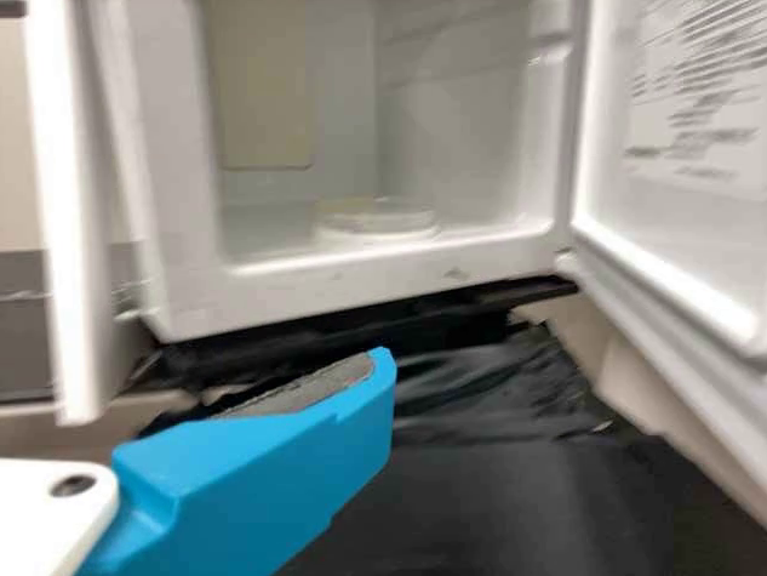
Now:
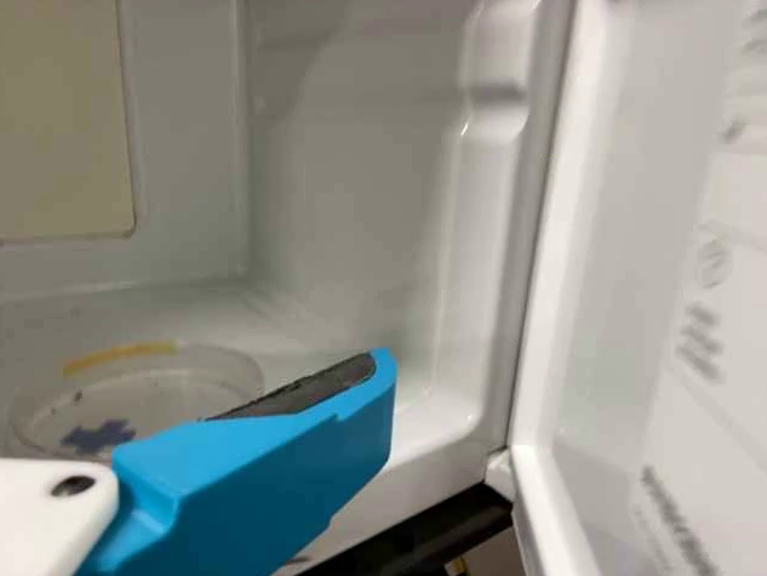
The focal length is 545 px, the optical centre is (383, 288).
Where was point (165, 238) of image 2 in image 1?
[327, 171]
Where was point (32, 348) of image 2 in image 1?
[276, 218]
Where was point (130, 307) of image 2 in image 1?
[315, 208]
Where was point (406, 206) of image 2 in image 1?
[499, 114]
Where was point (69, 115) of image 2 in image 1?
[277, 89]
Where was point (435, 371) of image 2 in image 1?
[521, 206]
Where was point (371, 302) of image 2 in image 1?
[477, 180]
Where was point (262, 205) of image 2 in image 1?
[390, 145]
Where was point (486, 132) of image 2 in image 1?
[547, 58]
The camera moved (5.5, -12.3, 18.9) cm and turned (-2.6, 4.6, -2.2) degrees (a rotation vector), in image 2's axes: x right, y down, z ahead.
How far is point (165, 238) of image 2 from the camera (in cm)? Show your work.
In image 1: (327, 171)
Lens distortion: small
Corrected for the turn = (327, 171) rotated by (2.6, -4.6, 2.2) degrees = (287, 140)
Parallax in x = 287 - 165 = 122 px
Pixels from centre = 287 - 383 = -96 px
Depth = (focal length × move right - pixels from centre × move ahead) / parallax = (545 × 5.5 - (-96) × 18.9) / 122 = (2997.5 - (-1814.4)) / 122 = 4811.9 / 122 = 39.4 cm
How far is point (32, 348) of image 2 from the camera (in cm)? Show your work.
In image 1: (276, 218)
Lens distortion: small
Corrected for the turn = (276, 218) rotated by (2.6, -4.6, 2.2) degrees = (232, 186)
Parallax in x = 232 - 32 = 200 px
Pixels from centre = 232 - 383 = -151 px
Depth = (focal length × move right - pixels from centre × move ahead) / parallax = (545 × 5.5 - (-151) × 18.9) / 200 = (2997.5 - (-2853.9)) / 200 = 5851.4 / 200 = 29.3 cm
